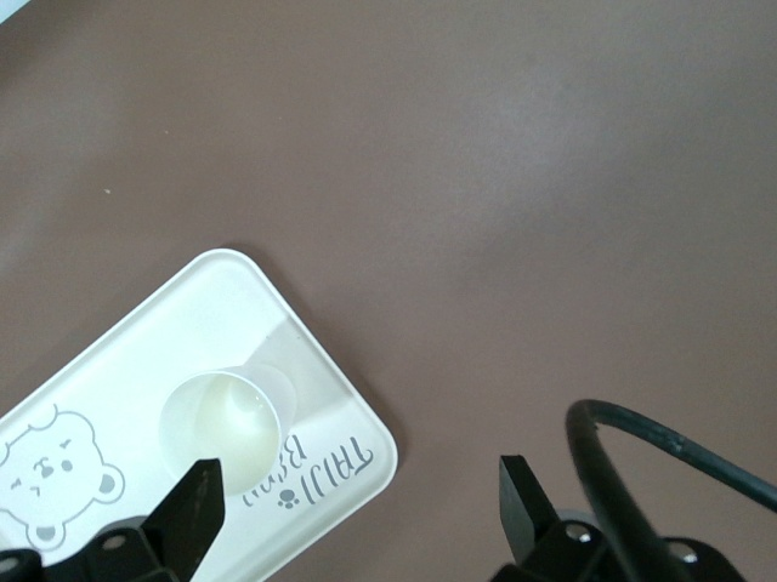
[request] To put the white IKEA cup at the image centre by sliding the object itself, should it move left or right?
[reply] right
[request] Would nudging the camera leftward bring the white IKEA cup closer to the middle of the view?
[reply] yes
